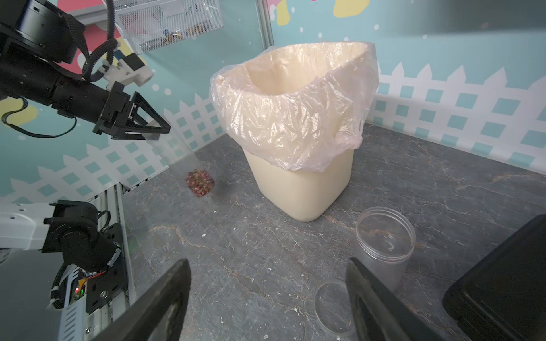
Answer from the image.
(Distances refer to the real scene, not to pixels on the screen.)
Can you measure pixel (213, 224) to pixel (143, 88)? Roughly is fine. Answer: ~48 centimeters.
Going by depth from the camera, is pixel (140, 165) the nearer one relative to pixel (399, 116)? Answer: No.
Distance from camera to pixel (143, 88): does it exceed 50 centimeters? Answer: Yes.
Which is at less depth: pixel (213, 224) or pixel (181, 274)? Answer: Pixel (181, 274).
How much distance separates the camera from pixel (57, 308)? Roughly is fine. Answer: ~38 centimeters.
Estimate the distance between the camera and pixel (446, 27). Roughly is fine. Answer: ~40 centimeters.
